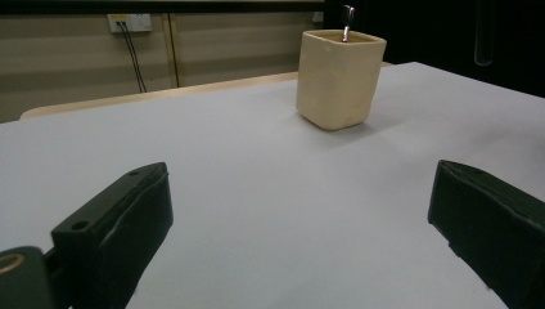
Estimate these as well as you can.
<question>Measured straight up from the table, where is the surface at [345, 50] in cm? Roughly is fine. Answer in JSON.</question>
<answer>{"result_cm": 10}</answer>
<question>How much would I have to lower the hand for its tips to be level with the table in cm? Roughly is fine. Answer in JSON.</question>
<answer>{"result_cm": 10}</answer>
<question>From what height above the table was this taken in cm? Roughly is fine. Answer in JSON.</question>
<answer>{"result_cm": 17}</answer>
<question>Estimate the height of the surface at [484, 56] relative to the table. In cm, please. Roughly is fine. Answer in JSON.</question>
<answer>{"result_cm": 11}</answer>
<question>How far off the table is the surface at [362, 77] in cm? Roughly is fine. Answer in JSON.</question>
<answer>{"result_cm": 7}</answer>
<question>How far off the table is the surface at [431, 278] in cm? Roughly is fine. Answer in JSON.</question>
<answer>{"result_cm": 0}</answer>
